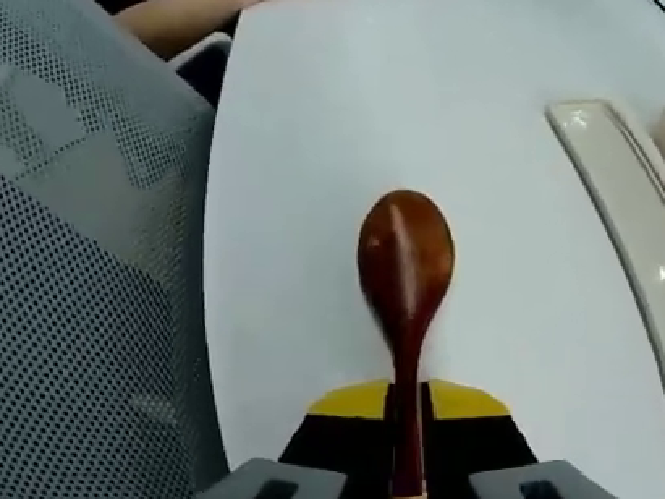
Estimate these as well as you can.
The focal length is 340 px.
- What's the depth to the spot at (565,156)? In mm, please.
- Close to 150 millimeters.
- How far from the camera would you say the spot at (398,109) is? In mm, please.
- I'd estimate 184 millimeters.
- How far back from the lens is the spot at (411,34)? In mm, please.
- About 218 millimeters.
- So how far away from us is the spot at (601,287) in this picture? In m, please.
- Its depth is about 0.118 meters.
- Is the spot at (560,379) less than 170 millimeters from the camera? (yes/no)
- yes
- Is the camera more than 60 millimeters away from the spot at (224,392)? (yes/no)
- yes
